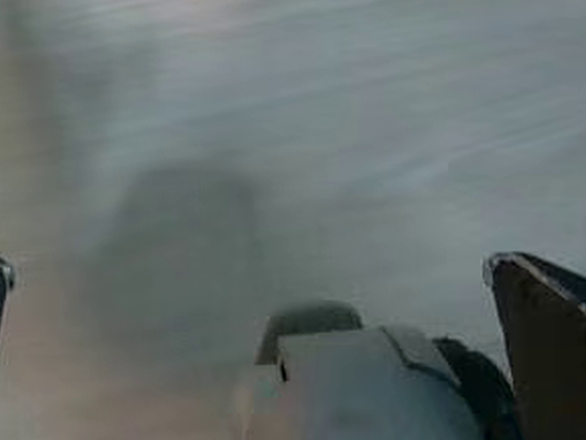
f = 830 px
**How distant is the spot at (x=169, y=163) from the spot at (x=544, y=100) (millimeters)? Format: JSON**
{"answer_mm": 257}

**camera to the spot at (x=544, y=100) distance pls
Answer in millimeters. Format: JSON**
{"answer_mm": 578}

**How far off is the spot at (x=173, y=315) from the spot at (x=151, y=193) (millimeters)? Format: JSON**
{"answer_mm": 78}

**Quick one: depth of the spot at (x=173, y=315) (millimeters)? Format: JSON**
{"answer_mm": 514}

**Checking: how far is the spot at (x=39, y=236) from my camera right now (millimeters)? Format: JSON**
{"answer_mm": 508}

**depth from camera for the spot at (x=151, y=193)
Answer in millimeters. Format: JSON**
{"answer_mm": 525}

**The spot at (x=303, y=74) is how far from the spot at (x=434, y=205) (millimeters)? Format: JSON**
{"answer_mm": 122}

